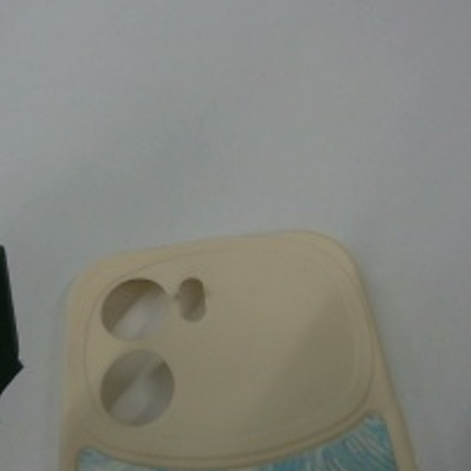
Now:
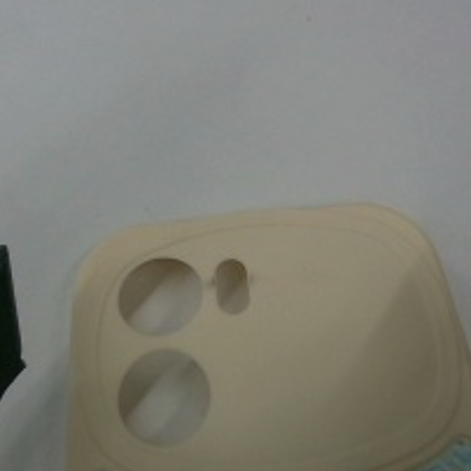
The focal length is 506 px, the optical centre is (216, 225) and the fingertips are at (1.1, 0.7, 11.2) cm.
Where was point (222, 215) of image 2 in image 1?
[186, 242]
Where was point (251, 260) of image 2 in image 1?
[208, 278]
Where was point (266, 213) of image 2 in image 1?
[222, 240]
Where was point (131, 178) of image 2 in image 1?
[113, 213]
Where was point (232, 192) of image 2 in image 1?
[196, 223]
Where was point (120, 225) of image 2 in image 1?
[104, 253]
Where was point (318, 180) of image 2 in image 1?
[268, 212]
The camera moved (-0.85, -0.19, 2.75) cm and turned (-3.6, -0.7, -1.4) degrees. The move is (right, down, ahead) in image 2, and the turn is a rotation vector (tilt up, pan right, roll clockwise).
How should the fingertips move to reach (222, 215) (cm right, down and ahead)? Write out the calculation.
Match in image 1: (186, 242)
Lens distortion: small
With the camera's turn undone = (186, 242) rotated by (3.6, 0.7, 1.4) degrees = (192, 210)
Shift in x = 192 - 222 = -30 px
Pixels from centre = 192 - 216 = -24 px
Depth = (focal length · move right - pixels from centre · move ahead) / shift = (506 · (-0.85) - (-24) · 2.75) / (-30) = (-430.1 - (-66)) / (-30) = -364.1 / (-30) = 12.1 cm
Right of the camera = (x - centre x) · depth / focal length = (222 - 216) · 12.1 / 506 = 0.1 cm
Down from the camera = (y - centre y) · depth / focal length = (215 - 225) · 12.1 / 506 = -0.2 cm
Offset = (right, down, depth) - fingertips = (0.1, -0.2, 12.1) - (1.1, 0.7, 11.2) = (-1.0, -0.9, 0.9) cm
Is that point where the fingertips would close? maybe
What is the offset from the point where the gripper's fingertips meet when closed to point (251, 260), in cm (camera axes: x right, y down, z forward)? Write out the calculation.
Match in image 1: (208, 278)
Lens distortion: small
With the camera's turn undone = (208, 278) rotated by (3.6, 0.7, 1.4) degrees = (213, 246)
Shift in x = 213 - 251 = -38 px
Pixels from centre = 213 - 216 = -3 px
Depth = (focal length · move right - pixels from centre · move ahead) / shift = (506 · (-0.85) - (-3) · 2.75) / (-38) = (-430.1 - (-8.25)) / (-38) = -421.85 / (-38) = 11.1 cm
Right of the camera = (x - centre x) · depth / focal length = (251 - 216) · 11.1 / 506 = 0.8 cm
Down from the camera = (y - centre y) · depth / focal length = (260 - 225) · 11.1 / 506 = 0.8 cm
Offset = (right, down, depth) - fingertips = (0.8, 0.8, 11.1) - (1.1, 0.7, 11.2) = (-0.3, 0.1, -0.1) cm
Is that point where the fingertips would close? yes
